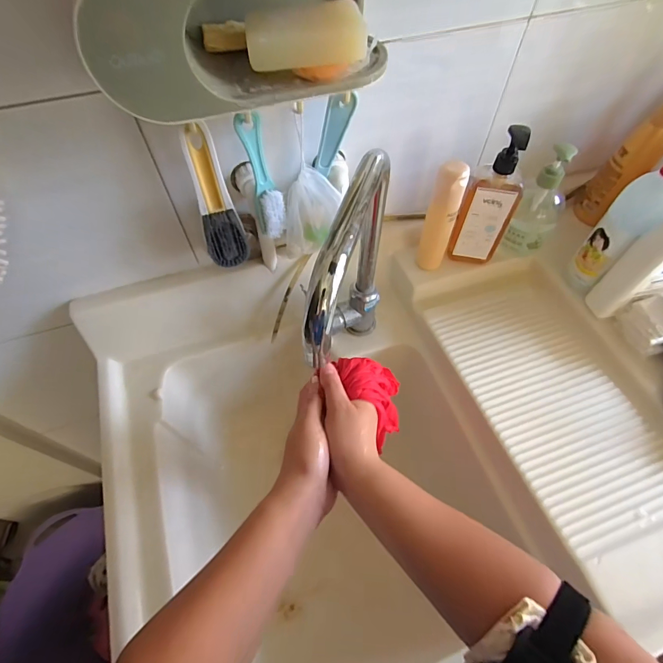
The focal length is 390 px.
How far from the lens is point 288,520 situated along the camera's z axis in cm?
32.0

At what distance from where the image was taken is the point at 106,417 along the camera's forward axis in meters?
0.52

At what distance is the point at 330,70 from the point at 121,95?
0.17 m

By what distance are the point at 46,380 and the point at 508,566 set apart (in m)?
0.85

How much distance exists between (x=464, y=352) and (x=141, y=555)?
48.8cm

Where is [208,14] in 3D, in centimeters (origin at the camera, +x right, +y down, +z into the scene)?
(-11.0, -28.2, 34.5)

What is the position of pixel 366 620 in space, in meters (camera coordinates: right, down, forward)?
(0.062, 0.517, 0.694)

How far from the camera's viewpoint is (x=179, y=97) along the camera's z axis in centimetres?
29.6

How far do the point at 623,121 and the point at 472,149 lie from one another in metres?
0.30

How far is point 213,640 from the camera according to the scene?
10.81 inches

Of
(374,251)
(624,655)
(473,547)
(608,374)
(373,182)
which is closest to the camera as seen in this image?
(624,655)

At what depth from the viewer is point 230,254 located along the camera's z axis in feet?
1.64

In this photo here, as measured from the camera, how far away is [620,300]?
53.4 cm

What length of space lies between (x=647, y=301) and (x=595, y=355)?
9.6 cm

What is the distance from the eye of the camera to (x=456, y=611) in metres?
0.29

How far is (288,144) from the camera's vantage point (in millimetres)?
464

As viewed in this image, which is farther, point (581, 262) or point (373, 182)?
point (581, 262)

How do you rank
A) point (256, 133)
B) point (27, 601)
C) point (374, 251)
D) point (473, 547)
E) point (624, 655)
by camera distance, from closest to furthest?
point (624, 655), point (473, 547), point (256, 133), point (374, 251), point (27, 601)

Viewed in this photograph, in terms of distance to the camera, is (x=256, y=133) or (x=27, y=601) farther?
(x=27, y=601)

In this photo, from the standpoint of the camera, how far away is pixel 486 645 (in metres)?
0.26

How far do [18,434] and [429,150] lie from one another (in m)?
0.88

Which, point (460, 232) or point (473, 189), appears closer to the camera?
point (473, 189)

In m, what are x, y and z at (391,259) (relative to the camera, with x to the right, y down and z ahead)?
(0.098, -0.119, 0.635)
